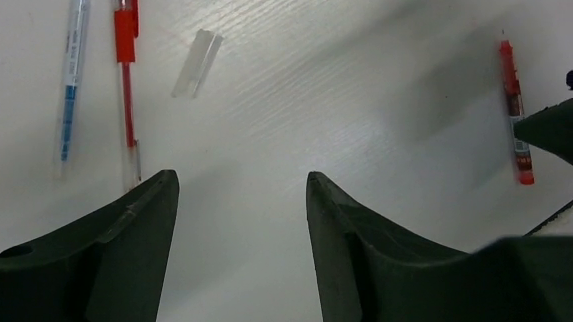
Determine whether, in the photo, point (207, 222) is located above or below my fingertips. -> Below
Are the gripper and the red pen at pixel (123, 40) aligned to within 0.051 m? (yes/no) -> No
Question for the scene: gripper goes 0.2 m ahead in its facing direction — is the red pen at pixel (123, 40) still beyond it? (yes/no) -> No
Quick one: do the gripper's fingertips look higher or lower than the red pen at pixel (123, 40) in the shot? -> Lower
